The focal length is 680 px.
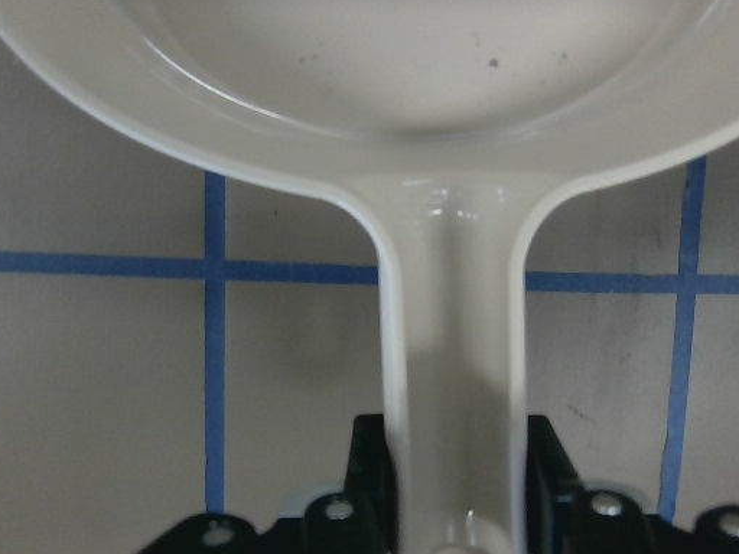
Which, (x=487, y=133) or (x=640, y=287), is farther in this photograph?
(x=640, y=287)

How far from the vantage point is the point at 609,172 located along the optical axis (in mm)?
143

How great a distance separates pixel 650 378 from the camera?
0.351m

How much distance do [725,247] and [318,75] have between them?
0.252 meters

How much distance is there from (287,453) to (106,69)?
0.776ft

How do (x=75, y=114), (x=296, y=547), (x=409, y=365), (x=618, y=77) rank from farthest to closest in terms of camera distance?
(x=75, y=114)
(x=618, y=77)
(x=409, y=365)
(x=296, y=547)

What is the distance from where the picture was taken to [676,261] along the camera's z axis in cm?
34.4

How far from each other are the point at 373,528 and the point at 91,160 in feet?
0.924

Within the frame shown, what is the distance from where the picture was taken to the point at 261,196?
33.5 cm

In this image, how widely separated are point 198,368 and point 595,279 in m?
0.208

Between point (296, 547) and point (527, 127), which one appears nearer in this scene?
point (296, 547)

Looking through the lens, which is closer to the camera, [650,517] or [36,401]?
[650,517]

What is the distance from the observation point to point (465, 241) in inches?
5.63

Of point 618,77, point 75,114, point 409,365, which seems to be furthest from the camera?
point 75,114

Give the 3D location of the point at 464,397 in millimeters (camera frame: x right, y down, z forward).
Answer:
(20, 25, 141)

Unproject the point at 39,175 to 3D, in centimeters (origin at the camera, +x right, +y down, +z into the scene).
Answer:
(-15.7, -4.9, 33.2)

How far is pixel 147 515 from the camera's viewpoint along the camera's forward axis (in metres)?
0.353

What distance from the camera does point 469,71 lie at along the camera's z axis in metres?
0.195

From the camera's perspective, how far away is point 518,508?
136mm

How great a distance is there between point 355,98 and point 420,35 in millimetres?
27

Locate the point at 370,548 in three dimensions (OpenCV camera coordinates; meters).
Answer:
(0.000, 0.039, 0.097)

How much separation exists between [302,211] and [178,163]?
0.063 m

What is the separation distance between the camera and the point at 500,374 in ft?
0.455
